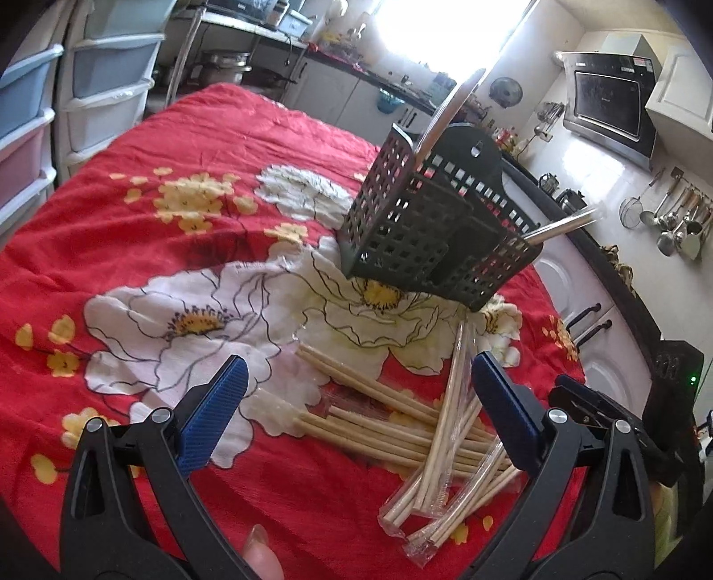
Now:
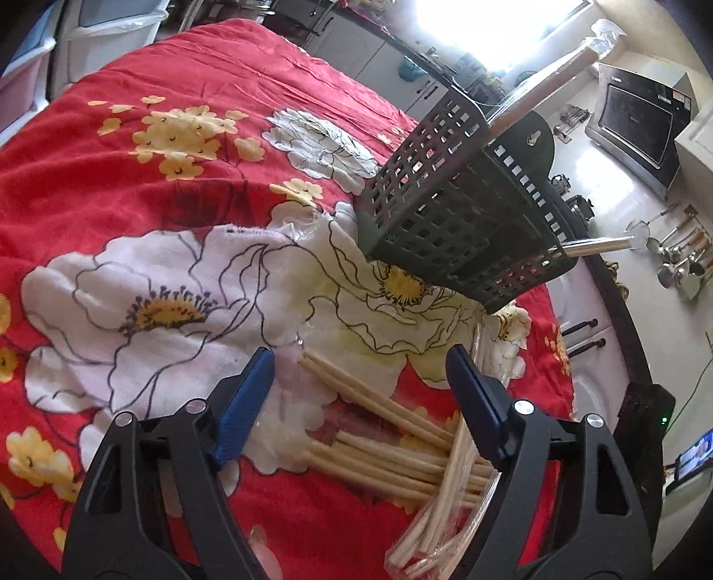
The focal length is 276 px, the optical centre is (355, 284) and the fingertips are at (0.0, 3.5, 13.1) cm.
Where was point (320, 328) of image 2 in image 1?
[314, 330]
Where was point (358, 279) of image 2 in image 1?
[341, 293]
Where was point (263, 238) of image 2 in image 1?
[262, 269]
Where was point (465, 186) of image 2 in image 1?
[413, 204]
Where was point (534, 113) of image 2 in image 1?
[472, 127]
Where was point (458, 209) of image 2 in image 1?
[412, 224]
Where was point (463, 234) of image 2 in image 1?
[423, 244]
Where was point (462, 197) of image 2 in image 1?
[412, 214]
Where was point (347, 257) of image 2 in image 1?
[330, 277]
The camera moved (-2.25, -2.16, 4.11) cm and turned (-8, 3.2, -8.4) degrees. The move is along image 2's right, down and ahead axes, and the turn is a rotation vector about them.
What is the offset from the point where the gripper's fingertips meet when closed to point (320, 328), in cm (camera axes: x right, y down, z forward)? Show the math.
Same point in image 1: (314, 330)
Lens distortion: small
Without the rotation = (314, 330) rotated by (8, -3.2, 8.4) degrees = (295, 284)
Shift in y = 284 - 328 = -44 px
Pixels from centre = 284 - 284 = 0 px
Depth = (focal length × move down - pixels from centre × move ahead) / shift = (276 × (-2.16) - 0 × 4.11) / (-44) = (-596.16 - 0) / (-44) = -596.16 / (-44) = 13.5 cm
Right of the camera = (x - centre x) × depth / focal length = (320 - 355) × 13.5 / 276 = -1.7 cm
Down from the camera = (y - centre y) × depth / focal length = (328 - 284) × 13.5 / 276 = 2.2 cm
Offset = (right, down, depth) - fingertips = (-1.7, 2.2, 13.5) - (0.0, 3.5, 13.1) = (-1.7, -1.3, 0.4) cm
Is that point where the fingertips would close? maybe
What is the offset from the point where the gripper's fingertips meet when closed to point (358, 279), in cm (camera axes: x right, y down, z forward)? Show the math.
Same point in image 1: (341, 293)
Lens distortion: small
Without the rotation = (341, 293) rotated by (8, -3.2, 8.4) degrees = (327, 251)
Shift in x = 327 - 358 = -31 px
Pixels from centre = 327 - 355 = -28 px
Depth = (focal length × move right - pixels from centre × move ahead) / shift = (276 × (-2.25) - (-28) × 4.11) / (-31) = (-621 - (-115.08)) / (-31) = -505.92 / (-31) = 16.3 cm
Right of the camera = (x - centre x) × depth / focal length = (358 - 355) × 16.3 / 276 = 0.2 cm
Down from the camera = (y - centre y) × depth / focal length = (279 - 284) × 16.3 / 276 = -0.3 cm
Offset = (right, down, depth) - fingertips = (0.2, -0.3, 16.3) - (0.0, 3.5, 13.1) = (0.2, -3.8, 3.2) cm
Is that point where the fingertips would close? no
